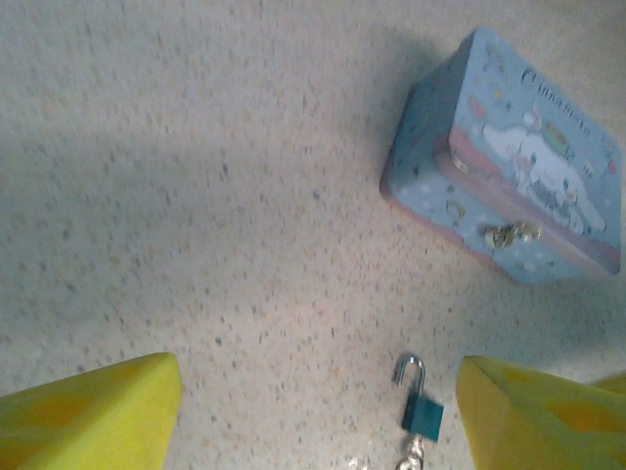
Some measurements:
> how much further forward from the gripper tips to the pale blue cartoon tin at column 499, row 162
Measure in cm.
It's 17.2 cm.
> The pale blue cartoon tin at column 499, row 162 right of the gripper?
Yes
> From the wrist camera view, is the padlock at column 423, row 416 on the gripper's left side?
No
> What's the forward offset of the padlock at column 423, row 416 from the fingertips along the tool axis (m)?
Roughly 0.101 m.
